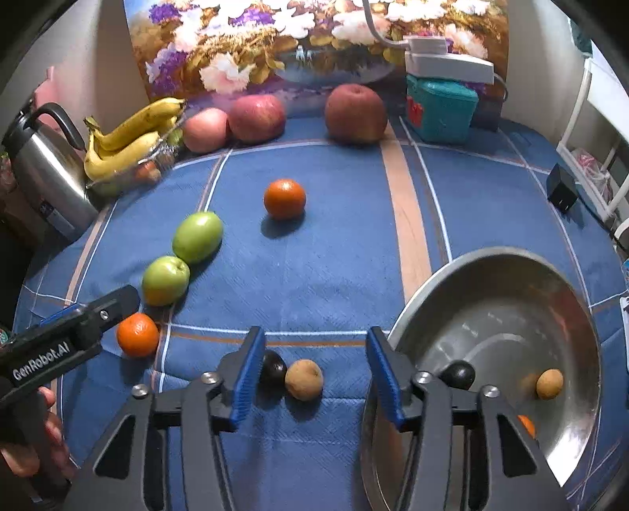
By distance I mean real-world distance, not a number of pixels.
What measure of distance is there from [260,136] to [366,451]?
1.069 feet

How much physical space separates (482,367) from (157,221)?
349 mm

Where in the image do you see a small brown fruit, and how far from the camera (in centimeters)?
(304, 380), 13.2 centimeters

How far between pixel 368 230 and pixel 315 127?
0.190m

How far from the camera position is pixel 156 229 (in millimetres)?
232

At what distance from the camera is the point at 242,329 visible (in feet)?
0.554

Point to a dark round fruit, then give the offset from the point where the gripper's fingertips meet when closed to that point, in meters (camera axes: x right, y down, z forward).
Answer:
(274,367), offset (-0.025, 0.023, 0.009)

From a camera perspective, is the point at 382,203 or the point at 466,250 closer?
the point at 466,250

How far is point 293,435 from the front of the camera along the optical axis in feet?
0.428

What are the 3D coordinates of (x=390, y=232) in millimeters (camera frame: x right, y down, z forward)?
(65, -32, 193)

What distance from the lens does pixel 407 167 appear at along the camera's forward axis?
0.228 meters

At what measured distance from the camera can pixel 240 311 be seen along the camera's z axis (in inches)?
6.93

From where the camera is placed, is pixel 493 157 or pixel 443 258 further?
pixel 493 157

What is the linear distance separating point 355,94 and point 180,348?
300 mm

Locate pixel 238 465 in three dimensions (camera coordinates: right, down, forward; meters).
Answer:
(-0.052, 0.136, 0.121)

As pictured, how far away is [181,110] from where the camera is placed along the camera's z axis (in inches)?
9.24

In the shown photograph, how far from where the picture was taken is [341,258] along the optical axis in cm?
18.7

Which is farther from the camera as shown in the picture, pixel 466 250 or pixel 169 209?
pixel 169 209

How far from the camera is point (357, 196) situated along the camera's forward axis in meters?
0.215
